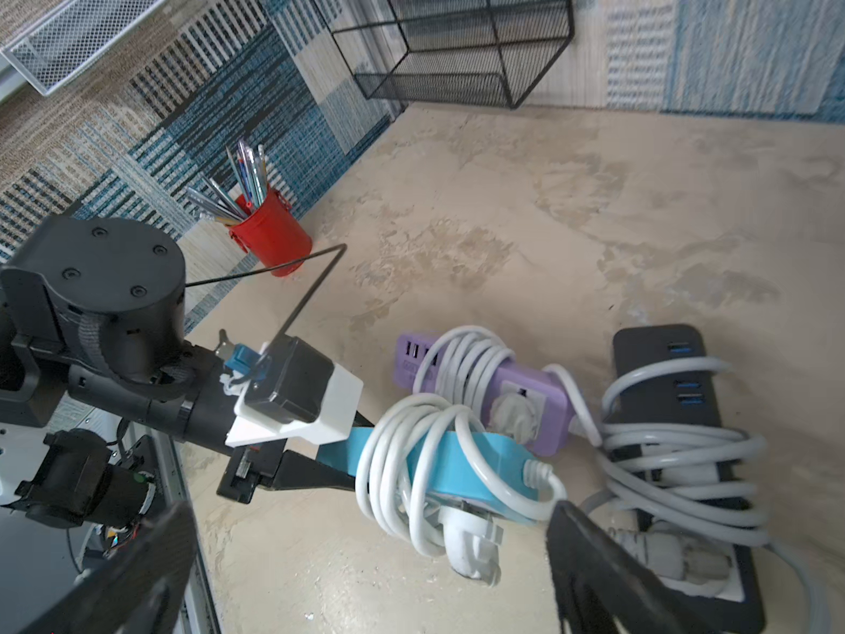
### Judging by the photo, is the blue power strip at column 455, row 481 left of the gripper fingertips or right of them?
Right.

### Looking through the camera, how would the purple power strip at column 516, row 378 have to move, left/right, up/down and forward/back, to end up at the blue power strip at column 455, row 481? A rough figure will do.
Left: 0.07 m, down: 0.04 m, back: 0.09 m.

